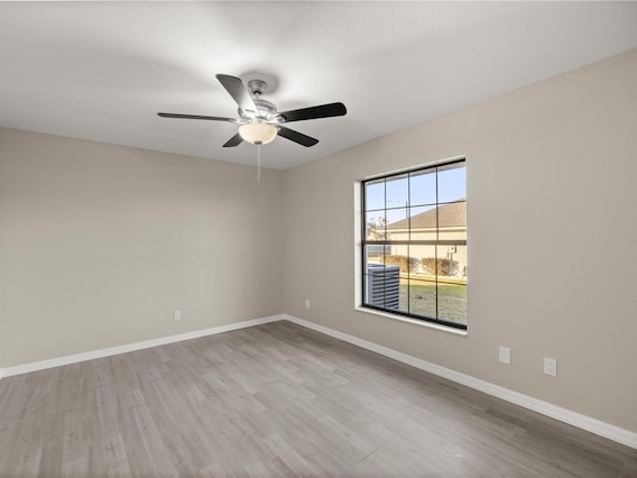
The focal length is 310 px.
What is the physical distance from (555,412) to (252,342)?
316 centimetres

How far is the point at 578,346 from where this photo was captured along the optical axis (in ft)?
7.55

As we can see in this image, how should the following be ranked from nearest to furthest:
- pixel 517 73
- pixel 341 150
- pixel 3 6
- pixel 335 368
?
pixel 3 6 < pixel 517 73 < pixel 335 368 < pixel 341 150

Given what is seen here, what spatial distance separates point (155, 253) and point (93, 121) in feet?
5.56

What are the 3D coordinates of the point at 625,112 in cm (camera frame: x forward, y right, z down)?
(211, 201, -83)

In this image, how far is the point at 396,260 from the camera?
385cm

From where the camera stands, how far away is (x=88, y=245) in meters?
3.61

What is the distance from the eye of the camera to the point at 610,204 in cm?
217

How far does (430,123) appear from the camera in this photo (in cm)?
319

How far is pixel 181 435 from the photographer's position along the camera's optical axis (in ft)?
7.16

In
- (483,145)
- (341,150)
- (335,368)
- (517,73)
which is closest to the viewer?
(517,73)

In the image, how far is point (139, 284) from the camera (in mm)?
3961

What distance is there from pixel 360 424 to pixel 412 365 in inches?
49.2

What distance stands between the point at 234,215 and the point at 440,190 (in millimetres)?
2978

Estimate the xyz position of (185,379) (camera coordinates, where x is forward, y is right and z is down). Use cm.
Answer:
(305, -131, 138)

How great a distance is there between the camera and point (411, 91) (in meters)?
2.59

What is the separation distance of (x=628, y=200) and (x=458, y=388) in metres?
1.93

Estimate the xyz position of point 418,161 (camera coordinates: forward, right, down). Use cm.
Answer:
(331, 104, -81)

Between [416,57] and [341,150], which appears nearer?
[416,57]

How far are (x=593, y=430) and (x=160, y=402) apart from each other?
3266 mm

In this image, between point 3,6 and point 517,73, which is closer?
point 3,6

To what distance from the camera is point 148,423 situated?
2.32m
